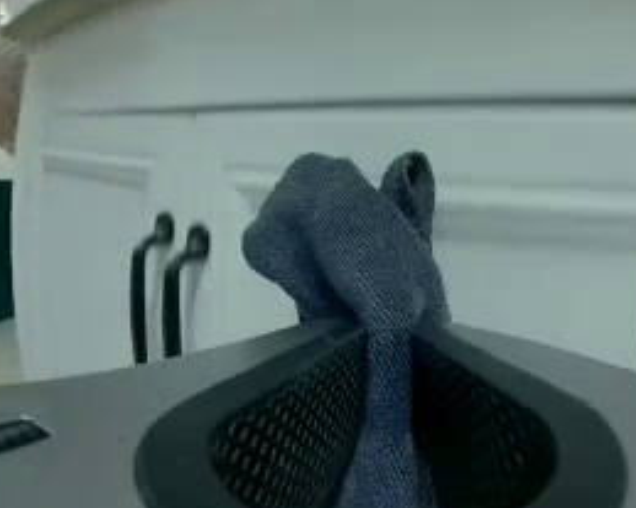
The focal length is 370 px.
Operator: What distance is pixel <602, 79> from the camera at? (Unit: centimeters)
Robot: 10.0 cm
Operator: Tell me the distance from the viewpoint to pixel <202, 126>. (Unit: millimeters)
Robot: 212 mm
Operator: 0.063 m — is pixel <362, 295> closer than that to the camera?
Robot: no
